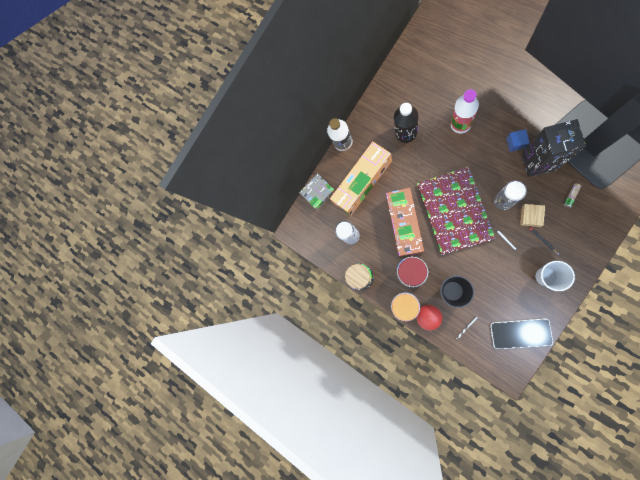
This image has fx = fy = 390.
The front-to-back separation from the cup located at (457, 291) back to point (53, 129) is 1.25 m.
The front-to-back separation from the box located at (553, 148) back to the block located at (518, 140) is 0.17 m.
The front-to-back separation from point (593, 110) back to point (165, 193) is 1.05 m.
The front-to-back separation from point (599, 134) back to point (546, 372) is 0.64 m.
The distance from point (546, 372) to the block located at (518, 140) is 1.07 m.
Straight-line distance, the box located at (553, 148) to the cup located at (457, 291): 0.44 m.
